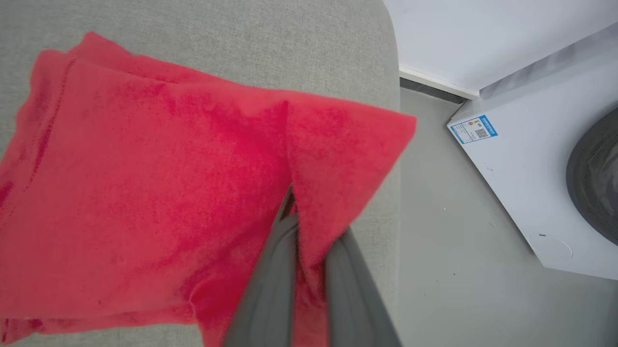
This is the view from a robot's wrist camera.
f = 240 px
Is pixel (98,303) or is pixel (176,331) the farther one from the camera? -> pixel (176,331)
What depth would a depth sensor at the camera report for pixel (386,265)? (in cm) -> 20.9
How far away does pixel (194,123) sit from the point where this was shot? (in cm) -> 15.2
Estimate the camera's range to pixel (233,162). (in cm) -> 15.0
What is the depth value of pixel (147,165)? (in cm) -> 14.3
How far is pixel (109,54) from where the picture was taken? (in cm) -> 14.9
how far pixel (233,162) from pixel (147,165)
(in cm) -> 5.2
